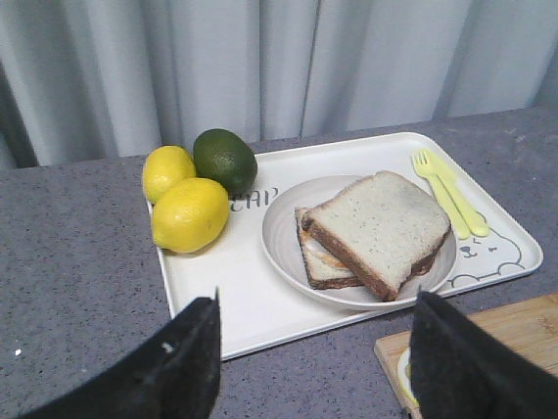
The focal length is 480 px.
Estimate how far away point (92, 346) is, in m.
0.397
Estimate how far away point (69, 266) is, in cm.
45.9
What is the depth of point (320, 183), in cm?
55.4
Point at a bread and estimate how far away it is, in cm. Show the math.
Pixel: (384, 227)
Endpoints: (342, 189), (428, 269)
Apparent span = √((428 − 342)² + (269 − 189)²) = 117 px
Actual span ≈ 11.2 cm
Distance from the camera = focal length × actual span ÷ apparent span = 480 × 11.2 ÷ 117 = 45.9 cm
